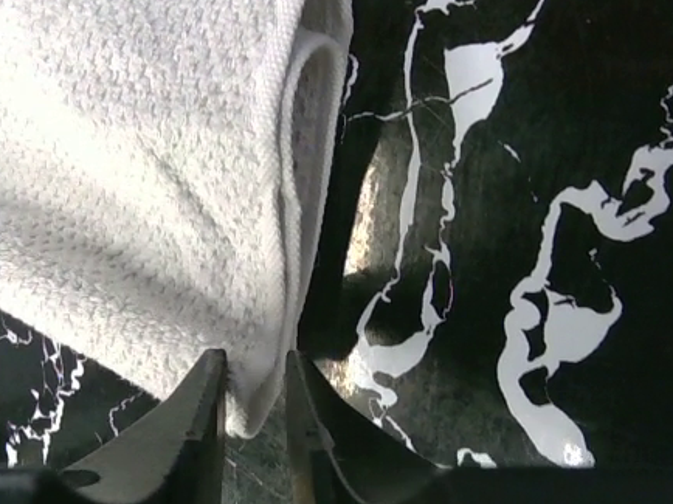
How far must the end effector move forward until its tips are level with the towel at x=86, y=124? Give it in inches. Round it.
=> 2 in
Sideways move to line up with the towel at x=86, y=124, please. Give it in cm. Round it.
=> 4 cm to the left
